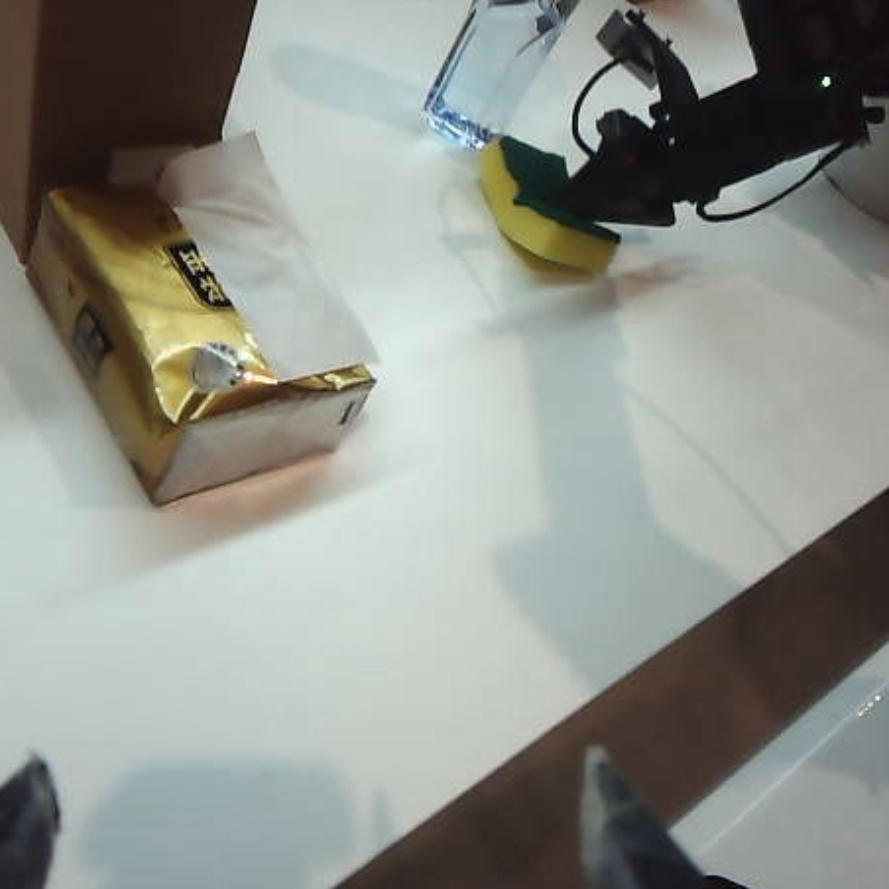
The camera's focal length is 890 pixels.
Question: After a left-right mirror of this image, would the tissue pack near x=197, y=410 sit in the right or left half?
Answer: right

Question: Were the photo reflected across its horizontal midline, where would the tissue pack end up, right or left?
Answer: left

Question: Which side should I shove the brown cardboard box near x=58, y=61 from, right or left, so it slides out of the frame across the more distant side edge?
Answer: left

Question: If something struck the brown cardboard box near x=58, y=61 on its right as seen in the photo, would the brown cardboard box near x=58, y=61 move toward the middle or the edge of the frame?
Answer: the edge

